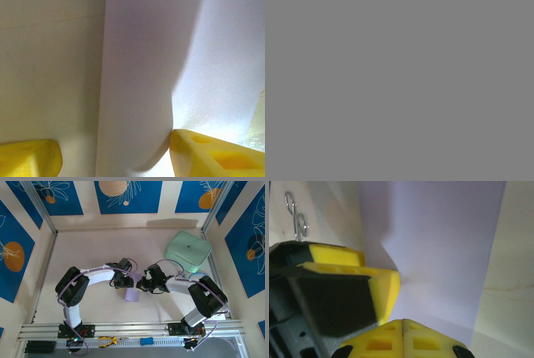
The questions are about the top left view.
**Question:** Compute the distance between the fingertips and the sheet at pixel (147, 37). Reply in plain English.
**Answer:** Around 0.048m to the sheet at pixel (147, 37).

